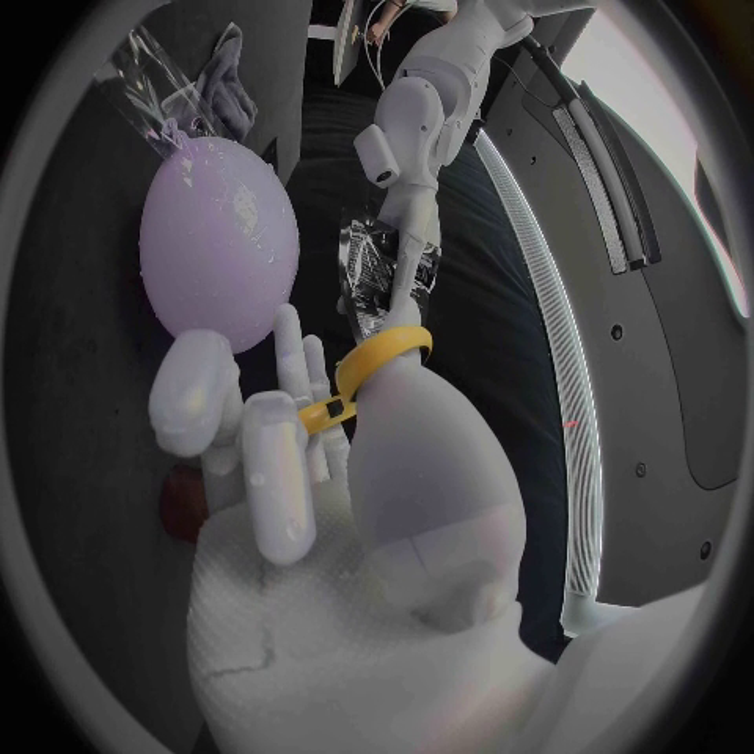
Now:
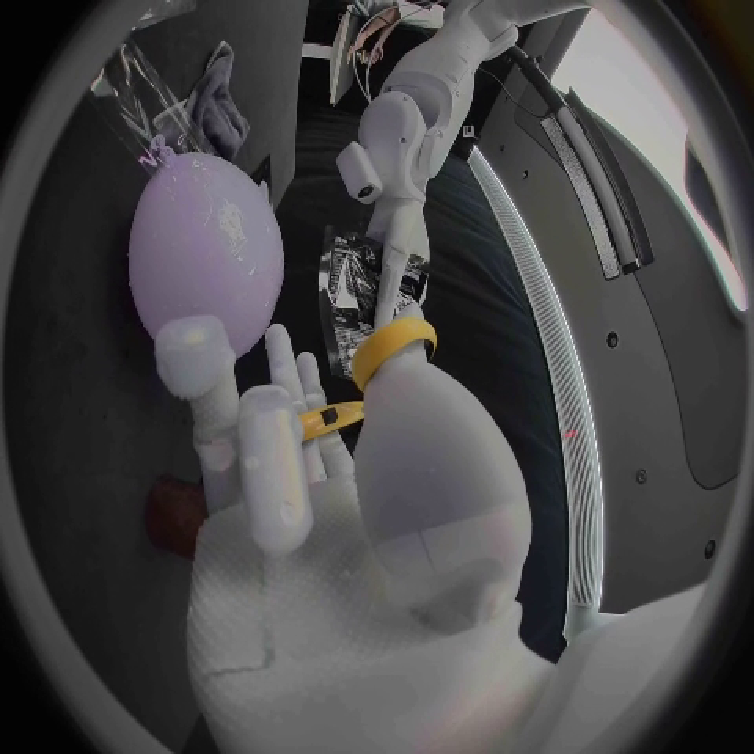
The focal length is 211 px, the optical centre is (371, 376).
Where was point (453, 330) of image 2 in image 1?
[459, 315]
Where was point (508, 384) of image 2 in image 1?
[512, 370]
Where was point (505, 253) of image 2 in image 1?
[511, 239]
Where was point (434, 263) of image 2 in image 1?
[443, 248]
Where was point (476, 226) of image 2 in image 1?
[483, 211]
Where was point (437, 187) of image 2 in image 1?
[445, 171]
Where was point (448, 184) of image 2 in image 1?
[455, 168]
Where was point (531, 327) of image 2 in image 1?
[536, 315]
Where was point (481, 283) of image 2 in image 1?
[487, 269]
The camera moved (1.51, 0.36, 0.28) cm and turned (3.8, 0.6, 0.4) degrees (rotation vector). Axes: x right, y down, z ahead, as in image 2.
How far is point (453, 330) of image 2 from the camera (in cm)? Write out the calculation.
Same point in image 1: (459, 315)
Lens distortion: too large to triangulate
Depth by eye ≈ 101.6 cm
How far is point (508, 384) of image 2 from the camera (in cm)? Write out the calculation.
Same point in image 1: (512, 370)
Lens distortion: too large to triangulate
Depth by eye ≈ 101.7 cm
